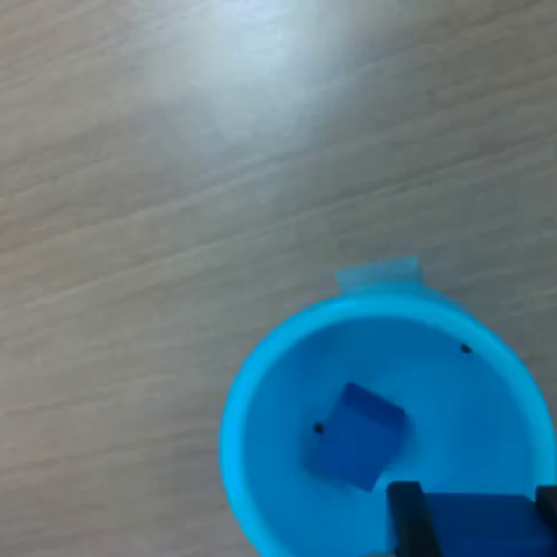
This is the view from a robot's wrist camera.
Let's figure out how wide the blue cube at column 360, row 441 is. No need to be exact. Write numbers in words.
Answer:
one inch
